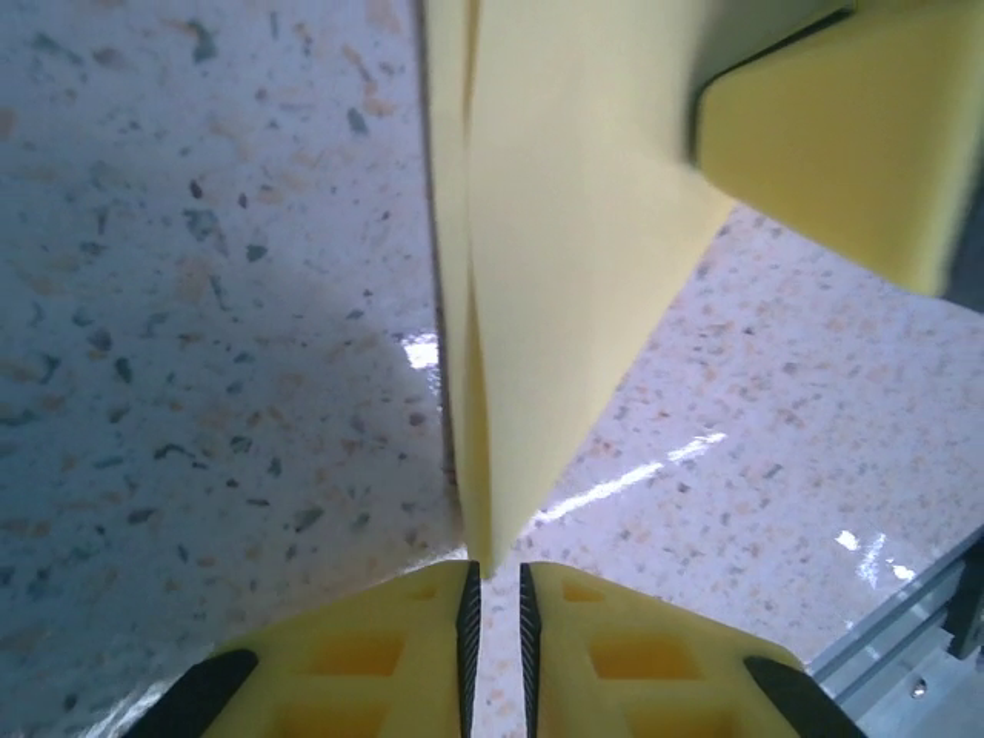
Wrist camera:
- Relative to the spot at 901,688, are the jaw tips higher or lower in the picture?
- Higher.
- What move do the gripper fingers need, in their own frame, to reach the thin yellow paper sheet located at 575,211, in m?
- 0.011 m right, 0.053 m up, 0.021 m forward.
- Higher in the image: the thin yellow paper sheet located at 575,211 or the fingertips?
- The thin yellow paper sheet located at 575,211.
